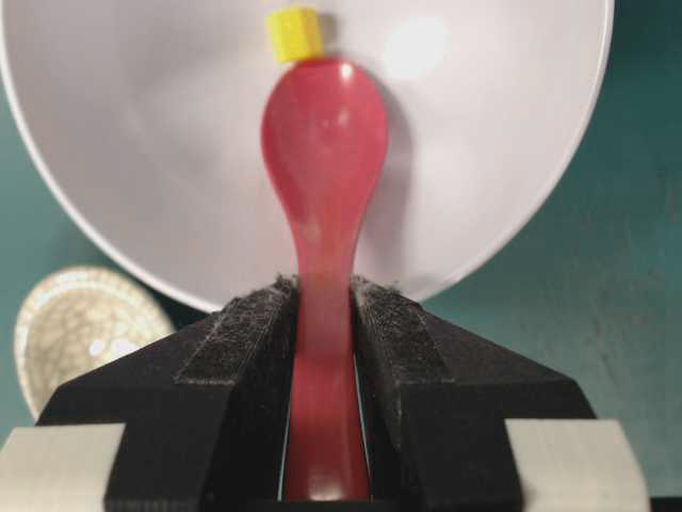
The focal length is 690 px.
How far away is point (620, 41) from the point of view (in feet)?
0.718

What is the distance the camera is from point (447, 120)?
21.0 centimetres

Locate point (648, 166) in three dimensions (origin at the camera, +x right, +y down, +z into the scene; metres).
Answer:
(0.102, -0.032, 0.227)

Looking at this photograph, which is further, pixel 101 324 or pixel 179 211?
pixel 101 324

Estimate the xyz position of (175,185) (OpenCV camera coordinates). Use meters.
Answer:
(-0.049, -0.024, 0.208)

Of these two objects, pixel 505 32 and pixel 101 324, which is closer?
pixel 505 32

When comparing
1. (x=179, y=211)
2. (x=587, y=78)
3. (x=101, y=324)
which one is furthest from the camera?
(x=101, y=324)

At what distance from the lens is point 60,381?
0.259 meters

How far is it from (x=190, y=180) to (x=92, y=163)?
0.030 meters

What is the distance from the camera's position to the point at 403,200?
0.677ft

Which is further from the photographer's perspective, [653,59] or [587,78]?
[653,59]

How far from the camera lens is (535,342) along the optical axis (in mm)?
247

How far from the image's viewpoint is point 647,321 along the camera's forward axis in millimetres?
239

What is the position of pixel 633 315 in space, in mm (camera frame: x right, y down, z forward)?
(103, 17, 240)

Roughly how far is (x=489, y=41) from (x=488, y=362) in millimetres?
132

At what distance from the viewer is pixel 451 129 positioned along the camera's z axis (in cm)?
20.9

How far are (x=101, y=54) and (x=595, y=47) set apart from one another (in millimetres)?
132

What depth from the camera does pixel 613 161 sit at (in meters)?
0.228

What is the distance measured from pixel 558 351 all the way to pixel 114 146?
0.538 feet

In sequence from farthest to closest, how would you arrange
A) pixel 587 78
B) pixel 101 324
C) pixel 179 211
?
1. pixel 101 324
2. pixel 179 211
3. pixel 587 78

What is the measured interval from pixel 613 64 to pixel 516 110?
0.052 meters

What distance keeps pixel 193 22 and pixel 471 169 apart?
0.315ft

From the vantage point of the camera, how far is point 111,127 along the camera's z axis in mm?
200
